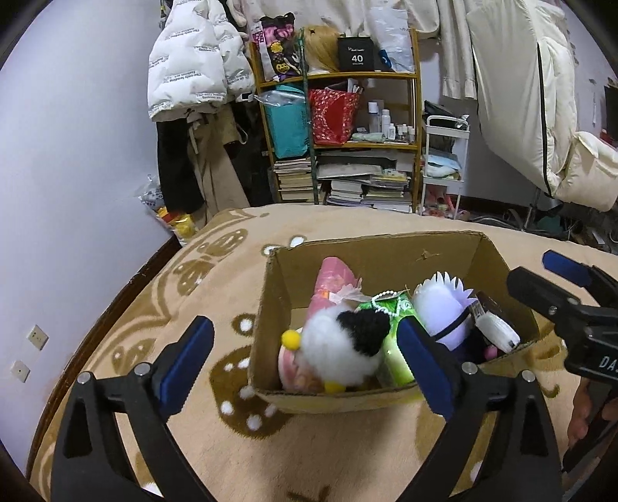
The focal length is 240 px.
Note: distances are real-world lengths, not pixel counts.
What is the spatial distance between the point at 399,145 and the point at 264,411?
3.343 ft

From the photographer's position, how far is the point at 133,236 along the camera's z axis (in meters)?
0.942

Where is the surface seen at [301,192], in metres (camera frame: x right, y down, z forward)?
(-0.017, -0.275, 1.087)

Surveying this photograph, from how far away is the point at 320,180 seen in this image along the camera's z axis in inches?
43.08

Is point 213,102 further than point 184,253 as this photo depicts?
Yes

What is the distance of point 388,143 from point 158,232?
1.201 meters

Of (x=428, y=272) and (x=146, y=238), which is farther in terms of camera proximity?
(x=146, y=238)

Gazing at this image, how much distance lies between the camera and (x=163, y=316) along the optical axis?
33.3cm

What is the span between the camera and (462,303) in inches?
6.45

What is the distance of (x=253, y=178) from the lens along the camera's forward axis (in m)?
1.130

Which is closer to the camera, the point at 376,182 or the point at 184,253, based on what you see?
the point at 184,253

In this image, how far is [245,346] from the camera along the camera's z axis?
26.8cm

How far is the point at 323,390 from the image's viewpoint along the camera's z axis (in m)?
0.154

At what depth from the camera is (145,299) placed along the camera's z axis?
367 millimetres

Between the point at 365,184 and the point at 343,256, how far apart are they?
35.07 inches

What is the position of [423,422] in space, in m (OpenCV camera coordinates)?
(0.120, 0.174, 0.174)

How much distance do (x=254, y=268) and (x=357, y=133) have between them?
901mm
